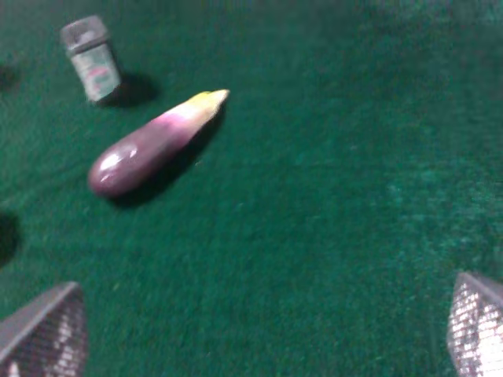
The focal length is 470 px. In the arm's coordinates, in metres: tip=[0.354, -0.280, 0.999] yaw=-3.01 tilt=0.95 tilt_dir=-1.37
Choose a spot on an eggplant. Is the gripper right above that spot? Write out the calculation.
Eggplant: at (153, 143)
Going straight down, the gripper lands: below the picture
Gap right in the picture ~ -0.124 m
Gap up in the picture ~ 0.251 m
Picture right, in the arm's axes = (cos(yaw), sin(yaw)) = (cos(-3.01), sin(-3.01)) = (-0.991, -0.131)
Picture up, in the arm's axes = (-sin(yaw), cos(yaw)) = (0.131, -0.991)
Move = gap right * picture right + gap up * picture up = -0.124 * (-0.991, -0.131) + 0.251 * (0.131, -0.991) = (0.156, -0.232) m
Target = tip + move = (0.354, -0.280) + (0.156, -0.232) = (0.510, -0.512) m
Distance to move = sqrt(0.156**2 + (-0.232)**2) = 0.280 m
Lined up (within 0.02 m)? 0.280 >= 0.02, so no
